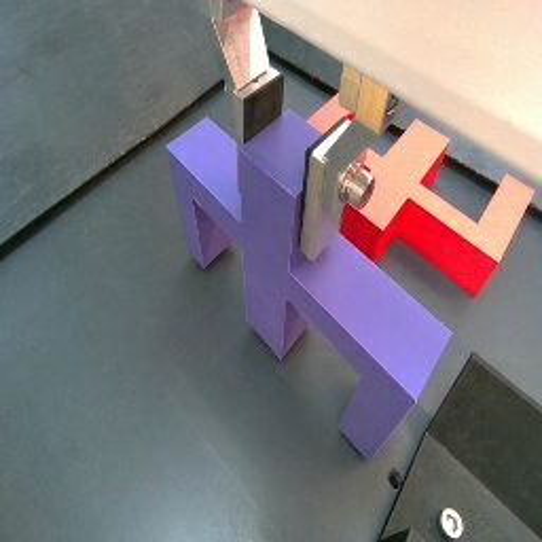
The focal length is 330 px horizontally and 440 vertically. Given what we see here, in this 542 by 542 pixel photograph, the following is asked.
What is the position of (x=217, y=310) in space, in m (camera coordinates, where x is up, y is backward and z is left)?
(-0.018, -0.222, 0.032)

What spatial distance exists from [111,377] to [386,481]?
16.3cm

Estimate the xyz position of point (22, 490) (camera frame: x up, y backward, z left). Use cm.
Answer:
(-8.5, -17.2, 12.7)

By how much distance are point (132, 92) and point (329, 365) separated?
0.778 ft

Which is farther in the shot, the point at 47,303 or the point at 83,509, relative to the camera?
the point at 47,303

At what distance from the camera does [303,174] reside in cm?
12.1

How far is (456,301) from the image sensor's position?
8.86 inches

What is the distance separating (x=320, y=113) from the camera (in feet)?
0.884

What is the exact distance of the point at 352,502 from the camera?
169 mm

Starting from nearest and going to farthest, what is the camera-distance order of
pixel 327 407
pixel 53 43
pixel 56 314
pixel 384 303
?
pixel 384 303 → pixel 327 407 → pixel 56 314 → pixel 53 43

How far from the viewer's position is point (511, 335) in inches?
8.39

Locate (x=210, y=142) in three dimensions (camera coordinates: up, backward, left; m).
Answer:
(0.056, -0.190, 0.031)

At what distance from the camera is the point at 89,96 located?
266 millimetres

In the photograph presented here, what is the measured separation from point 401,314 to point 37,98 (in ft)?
0.896

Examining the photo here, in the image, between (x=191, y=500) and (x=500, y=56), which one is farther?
(x=191, y=500)

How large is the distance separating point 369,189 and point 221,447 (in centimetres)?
13.0

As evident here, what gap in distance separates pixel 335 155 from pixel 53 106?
0.790 feet

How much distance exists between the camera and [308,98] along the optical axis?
33.2 centimetres

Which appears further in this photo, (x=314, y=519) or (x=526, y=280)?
(x=526, y=280)

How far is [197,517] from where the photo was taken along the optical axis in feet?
0.546

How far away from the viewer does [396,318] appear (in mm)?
138

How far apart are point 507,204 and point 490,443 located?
12.9 cm

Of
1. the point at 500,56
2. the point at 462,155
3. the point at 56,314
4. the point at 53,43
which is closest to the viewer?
the point at 500,56
